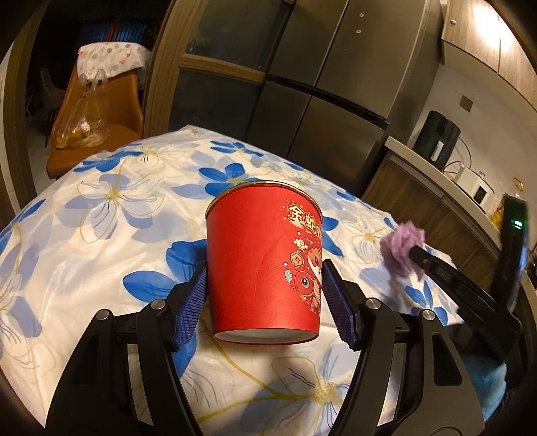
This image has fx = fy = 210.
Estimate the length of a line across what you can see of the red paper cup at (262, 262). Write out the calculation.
Physical size ≈ 6.0 cm
Opposite edges: (207, 262), (321, 262)
Size in pixels = 321 - 207 = 114 px
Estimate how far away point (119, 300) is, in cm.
9.6
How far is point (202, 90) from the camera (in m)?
0.861
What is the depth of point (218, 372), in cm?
9.0
